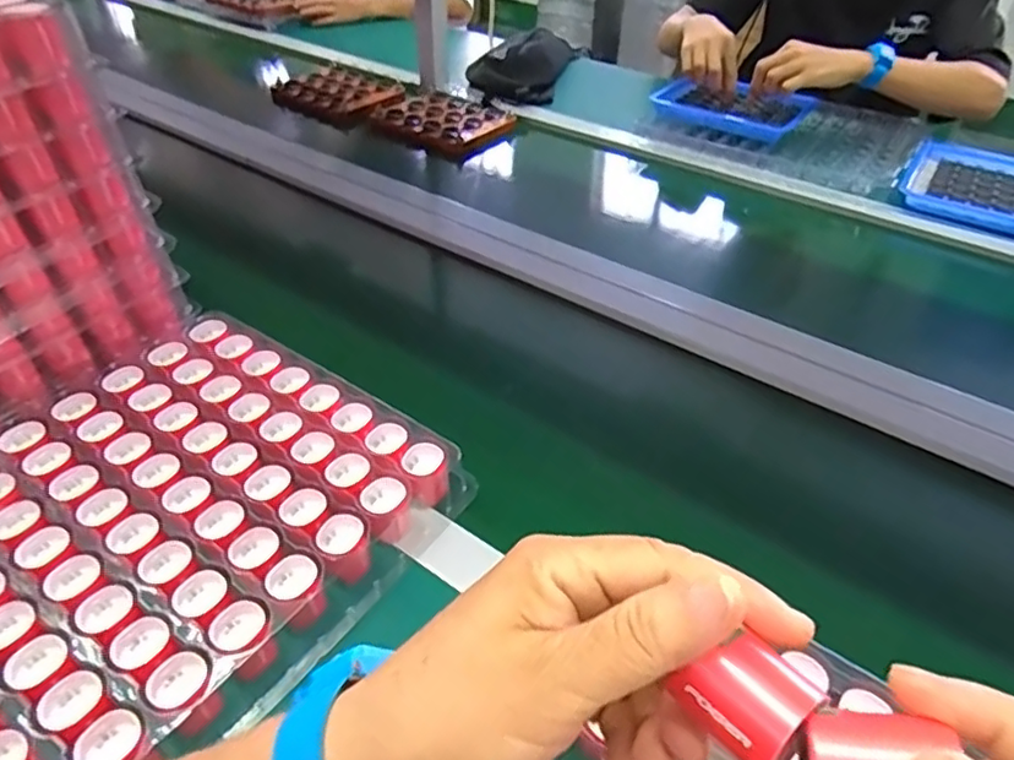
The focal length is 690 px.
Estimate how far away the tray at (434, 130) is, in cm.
108.9
